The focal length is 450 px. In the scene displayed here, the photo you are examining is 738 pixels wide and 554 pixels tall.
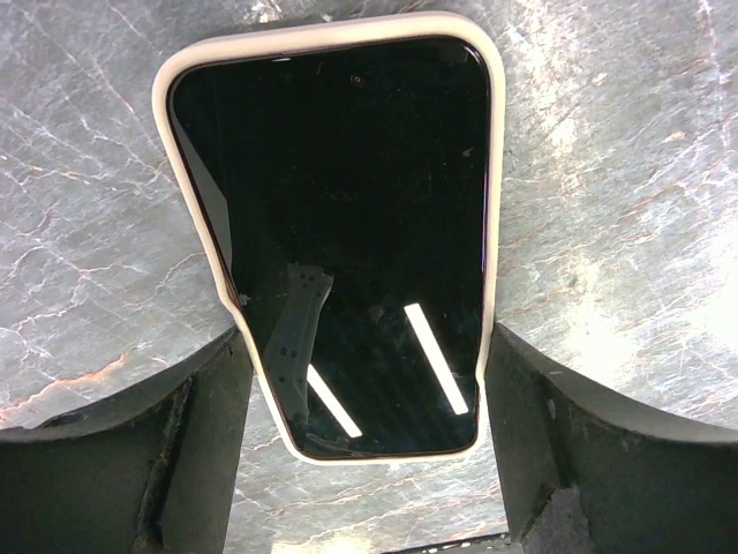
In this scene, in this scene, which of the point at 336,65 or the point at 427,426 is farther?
the point at 427,426

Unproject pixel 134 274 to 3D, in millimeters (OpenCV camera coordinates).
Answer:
(-73, -1, 136)

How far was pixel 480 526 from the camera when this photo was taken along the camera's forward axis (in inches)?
2.67

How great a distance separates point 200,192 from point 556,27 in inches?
3.61

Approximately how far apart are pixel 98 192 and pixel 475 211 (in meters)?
0.100

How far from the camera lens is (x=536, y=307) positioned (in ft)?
0.473

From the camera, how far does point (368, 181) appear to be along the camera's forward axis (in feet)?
0.364

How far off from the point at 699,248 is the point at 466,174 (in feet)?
0.252

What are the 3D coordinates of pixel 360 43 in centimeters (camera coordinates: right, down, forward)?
(-0.3, -4.9, 9.4)

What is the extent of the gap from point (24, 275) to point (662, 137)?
18.3 centimetres

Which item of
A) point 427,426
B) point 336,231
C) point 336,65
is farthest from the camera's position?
point 427,426

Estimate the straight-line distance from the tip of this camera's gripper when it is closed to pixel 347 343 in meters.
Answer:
0.010

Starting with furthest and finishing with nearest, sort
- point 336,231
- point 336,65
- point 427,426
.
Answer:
point 427,426 > point 336,231 > point 336,65

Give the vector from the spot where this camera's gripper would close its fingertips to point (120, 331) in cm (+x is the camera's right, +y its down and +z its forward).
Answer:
(-8.4, -0.1, 0.1)

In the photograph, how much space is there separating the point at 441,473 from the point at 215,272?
0.269 feet

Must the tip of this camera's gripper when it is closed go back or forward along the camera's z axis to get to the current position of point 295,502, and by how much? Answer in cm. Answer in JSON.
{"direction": "back", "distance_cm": 4.7}

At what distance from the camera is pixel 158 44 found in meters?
0.098

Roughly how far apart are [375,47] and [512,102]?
0.035m

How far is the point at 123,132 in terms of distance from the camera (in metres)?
0.110

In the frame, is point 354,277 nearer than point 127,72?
No

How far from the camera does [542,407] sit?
80mm

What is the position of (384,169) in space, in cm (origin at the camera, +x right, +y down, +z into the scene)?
(0.2, -2.6, 10.9)

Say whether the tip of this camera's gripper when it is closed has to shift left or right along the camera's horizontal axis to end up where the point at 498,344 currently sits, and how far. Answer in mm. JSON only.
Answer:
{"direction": "right", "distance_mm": 38}

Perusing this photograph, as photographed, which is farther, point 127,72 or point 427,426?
point 427,426

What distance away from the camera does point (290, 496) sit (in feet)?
0.314

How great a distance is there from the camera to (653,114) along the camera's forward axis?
0.353 feet

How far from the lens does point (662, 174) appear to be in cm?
11.7
